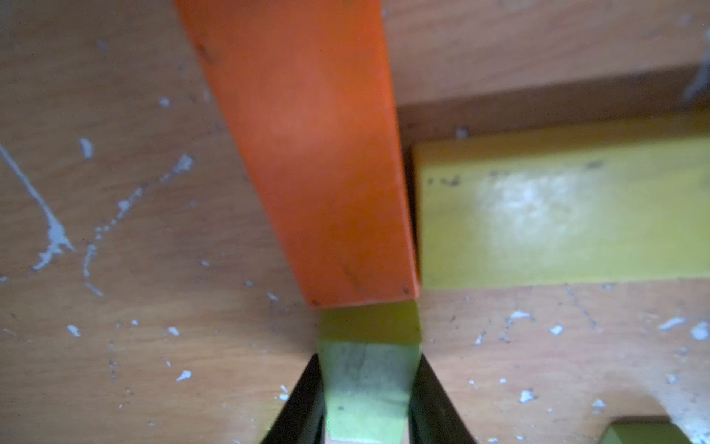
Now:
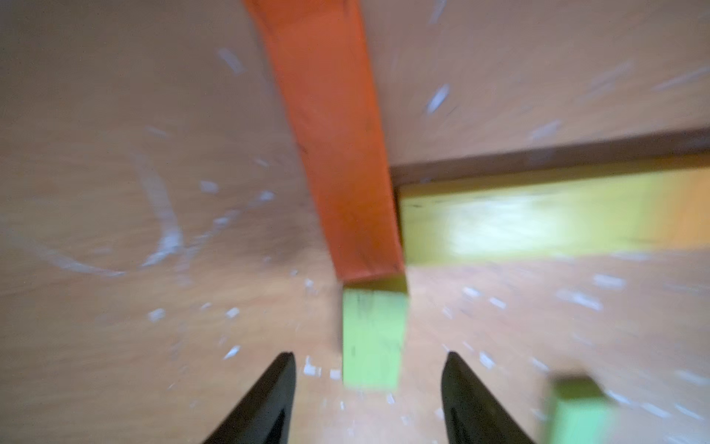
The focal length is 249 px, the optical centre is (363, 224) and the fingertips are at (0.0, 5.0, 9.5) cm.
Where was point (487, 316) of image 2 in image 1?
[539, 346]
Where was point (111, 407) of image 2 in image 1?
[59, 424]
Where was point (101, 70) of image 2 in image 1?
out of view
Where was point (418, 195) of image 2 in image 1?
[452, 161]
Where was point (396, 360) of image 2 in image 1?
[401, 424]
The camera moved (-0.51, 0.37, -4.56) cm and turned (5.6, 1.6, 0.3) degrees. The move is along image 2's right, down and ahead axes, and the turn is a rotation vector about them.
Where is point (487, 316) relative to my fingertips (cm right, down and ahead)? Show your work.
Match in image 1: (539, 346)
Lens distortion: small
Without the rotation = (539, 346) rotated by (-5.6, -1.6, -0.3) degrees = (539, 374)
Parallax in y = 374 - 316 = 58 px
Pixels from centre = 374 - 224 = 150 px
Depth = (focal length * move down - pixels from centre * move ahead) / parallax = (249 * 0.37 - 150 * (-4.56)) / 58 = (92.13 - (-684)) / 58 = 776.13 / 58 = 13.4 cm
Right of the camera ~ 6.7 cm
Down from the camera ~ 4.6 cm
From the fingertips = (right, down, depth) - fingertips = (6.7, 4.6, 13.4) - (0.0, 5.0, 9.5) = (6.7, -0.4, 3.9) cm
Would the fingertips close on that exact spot? no
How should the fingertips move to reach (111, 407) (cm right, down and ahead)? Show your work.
Match in image 1: (59, 424)
Lens distortion: small
Without the rotation = (59, 424) rotated by (-5.6, -1.6, -0.3) degrees = (12, 479)
Parallax in x = 12 - 111 = -99 px
Pixels from centre = 12 - 363 = -351 px
Depth = (focal length * move right - pixels from centre * move ahead) / parallax = (249 * (-0.51) - (-351) * (-4.56)) / (-99) = (-126.99 - 1600.56) / (-99) = -1727.55 / (-99) = 17.4 cm
Right of the camera ~ -17.7 cm
Down from the camera ~ 12.0 cm
From the fingertips = (right, down, depth) - fingertips = (-17.7, 12.0, 17.4) - (0.0, 5.0, 9.5) = (-17.7, 7.0, 7.9) cm
Would the fingertips close on that exact spot? no
